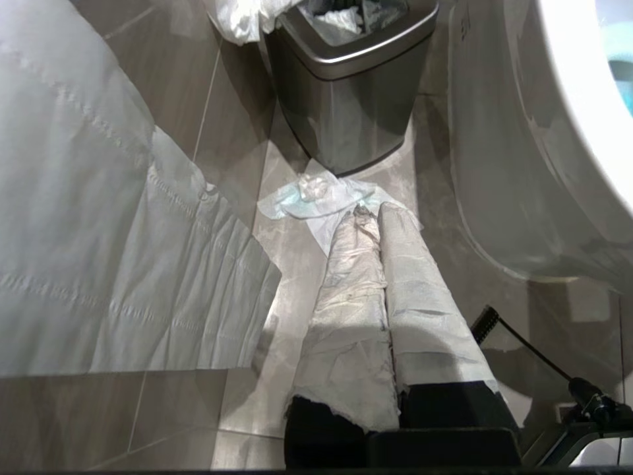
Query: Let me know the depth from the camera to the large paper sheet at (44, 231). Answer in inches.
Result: roughly 4.8 in
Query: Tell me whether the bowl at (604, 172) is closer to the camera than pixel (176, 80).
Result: yes
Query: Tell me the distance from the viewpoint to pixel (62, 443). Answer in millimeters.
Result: roughly 305 mm
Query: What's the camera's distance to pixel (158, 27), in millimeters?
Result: roughly 404 mm
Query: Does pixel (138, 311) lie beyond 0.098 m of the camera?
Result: yes
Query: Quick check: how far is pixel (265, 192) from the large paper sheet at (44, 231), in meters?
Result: roughly 0.647 m
